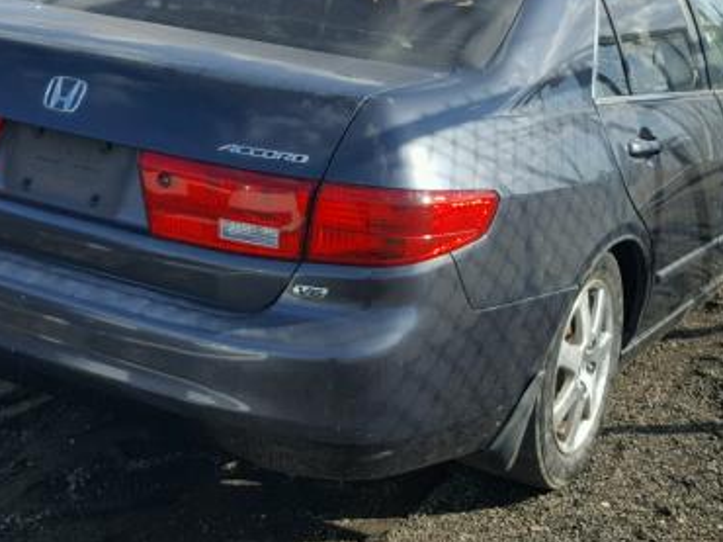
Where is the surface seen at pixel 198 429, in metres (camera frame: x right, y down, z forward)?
(-0.38, 0.37, 2.97)

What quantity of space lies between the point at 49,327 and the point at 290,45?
98cm

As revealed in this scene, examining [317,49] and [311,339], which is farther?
[317,49]

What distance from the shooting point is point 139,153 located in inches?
116

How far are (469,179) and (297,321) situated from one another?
0.54 metres

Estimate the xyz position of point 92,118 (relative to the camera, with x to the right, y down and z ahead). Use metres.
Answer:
(-0.65, -0.37, 3.00)

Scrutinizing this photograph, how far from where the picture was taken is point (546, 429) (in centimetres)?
348

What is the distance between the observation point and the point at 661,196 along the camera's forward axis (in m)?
3.89

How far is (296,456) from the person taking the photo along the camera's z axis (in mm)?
2945

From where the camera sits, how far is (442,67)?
10.6 feet

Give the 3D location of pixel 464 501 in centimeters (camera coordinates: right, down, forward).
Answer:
(31, 68, 375)

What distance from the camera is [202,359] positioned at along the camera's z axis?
2.88 metres

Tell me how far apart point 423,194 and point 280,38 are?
82 cm

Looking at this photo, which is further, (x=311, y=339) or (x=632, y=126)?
(x=632, y=126)

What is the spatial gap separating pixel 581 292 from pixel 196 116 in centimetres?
121

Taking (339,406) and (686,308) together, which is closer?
(339,406)

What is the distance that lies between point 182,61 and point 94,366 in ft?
2.52

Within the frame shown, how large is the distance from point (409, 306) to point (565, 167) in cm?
72

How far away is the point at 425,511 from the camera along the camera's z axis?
3.68 m

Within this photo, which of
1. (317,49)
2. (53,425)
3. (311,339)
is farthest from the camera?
(53,425)

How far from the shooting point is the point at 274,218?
2832 millimetres

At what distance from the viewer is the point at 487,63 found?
10.7 ft

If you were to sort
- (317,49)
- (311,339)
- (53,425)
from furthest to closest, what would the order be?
(53,425)
(317,49)
(311,339)
